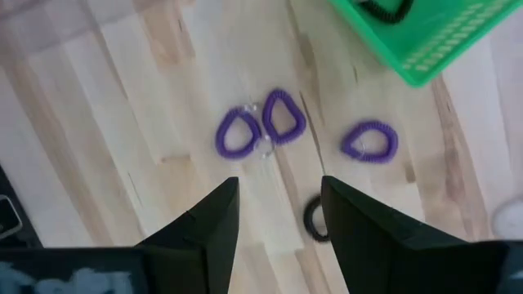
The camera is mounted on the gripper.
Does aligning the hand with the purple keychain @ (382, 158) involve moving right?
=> yes
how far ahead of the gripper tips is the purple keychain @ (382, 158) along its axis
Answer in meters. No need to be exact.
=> approximately 0.15 m
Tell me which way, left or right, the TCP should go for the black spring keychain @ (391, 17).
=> right
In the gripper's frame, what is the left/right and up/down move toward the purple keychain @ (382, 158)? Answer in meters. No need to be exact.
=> right by 0.11 m, then down by 0.05 m
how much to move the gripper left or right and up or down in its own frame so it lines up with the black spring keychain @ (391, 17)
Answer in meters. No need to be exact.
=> right by 0.11 m, then up by 0.08 m
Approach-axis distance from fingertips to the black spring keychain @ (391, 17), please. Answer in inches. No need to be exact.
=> approximately 7 in
